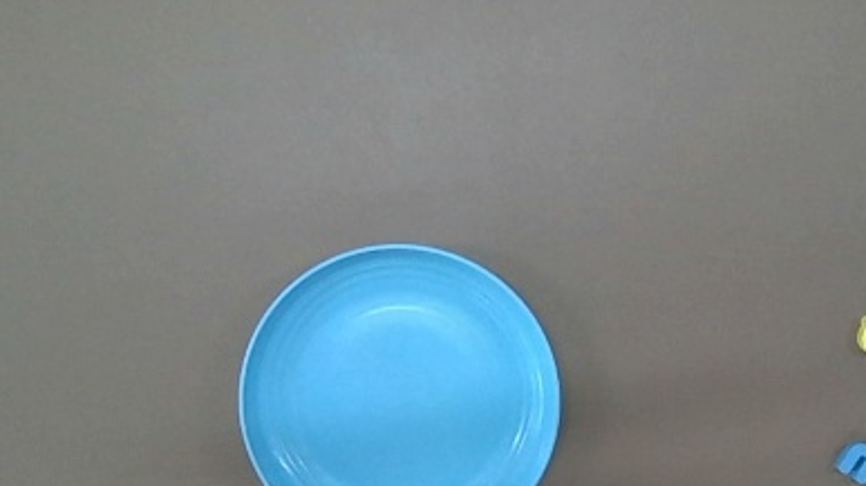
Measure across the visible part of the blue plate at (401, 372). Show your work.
Actual size ≈ 19.6 cm
Edge pixels: (240, 400), (558, 400)
Size in the image = 558 - 240 = 318 px
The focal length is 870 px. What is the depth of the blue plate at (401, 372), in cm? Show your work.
Depth = focal length × actual size / size in the image = 870 × 19.6 / 318 = 53.6 cm
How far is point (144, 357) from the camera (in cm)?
55.2
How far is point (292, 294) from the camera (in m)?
0.527
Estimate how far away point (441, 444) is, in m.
0.557
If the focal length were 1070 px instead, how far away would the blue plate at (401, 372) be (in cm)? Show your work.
Depth = focal length × actual size / size in the image = 1070 × 19.6 / 318 = 65.9 cm
